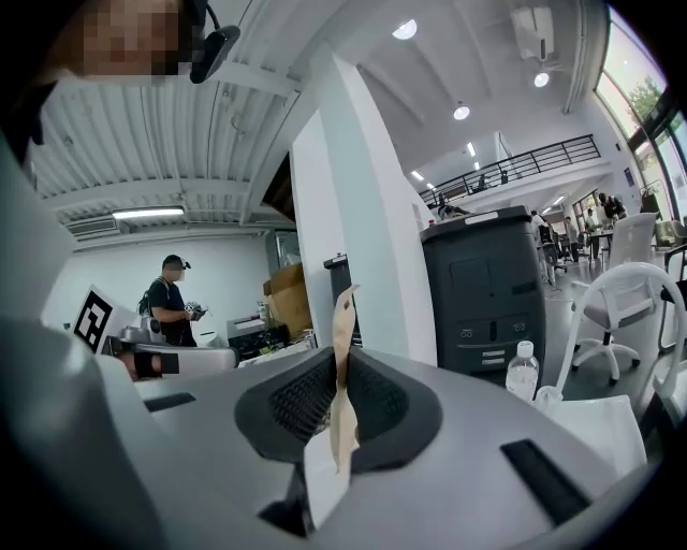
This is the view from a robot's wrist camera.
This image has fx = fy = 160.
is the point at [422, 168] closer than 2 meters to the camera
no
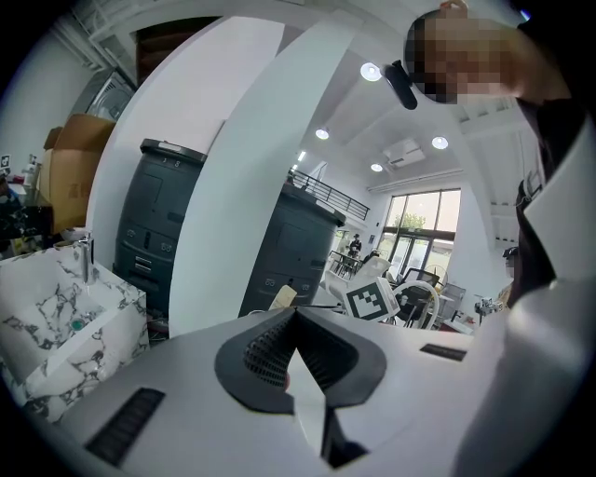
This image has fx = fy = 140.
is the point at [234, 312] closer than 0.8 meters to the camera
yes
